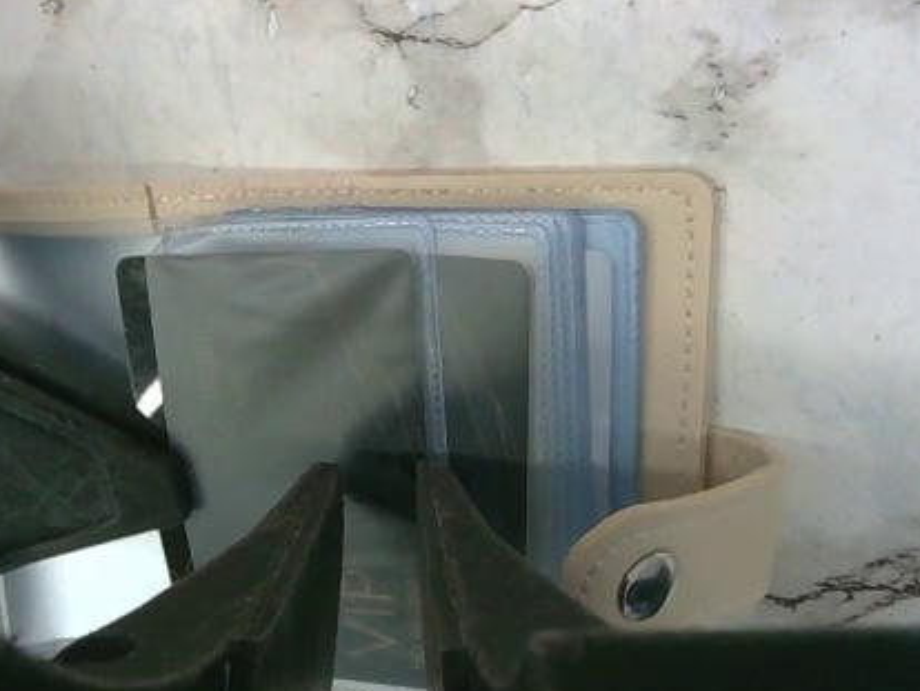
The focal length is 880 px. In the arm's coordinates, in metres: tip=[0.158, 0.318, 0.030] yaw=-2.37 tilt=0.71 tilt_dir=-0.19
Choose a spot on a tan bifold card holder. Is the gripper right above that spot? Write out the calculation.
Tan bifold card holder: pixel (707, 532)
Spot straight below the gripper: (387, 479)
Offset right in the image ≈ 0.053 m
Offset up in the image ≈ 0.001 m
Image right, in the arm's axes = (cos(yaw), sin(yaw)) = (cos(-2.37), sin(-2.37)) = (-0.717, -0.697)
Image up, in the arm's axes = (-sin(yaw), cos(yaw)) = (0.697, -0.717)
Move = offset right × image right + offset up × image up = 0.053 × (-0.717, -0.697) + 0.001 × (0.697, -0.717) = (-0.037, -0.038) m
Goal = tip + move = (0.158, 0.318) + (-0.037, -0.038) = (0.121, 0.280) m
Length of the move = √((-0.037)² + (-0.038)²) = 0.053 m
Lined up (within 0.02 m)? 0.053 ≥ 0.02, so no
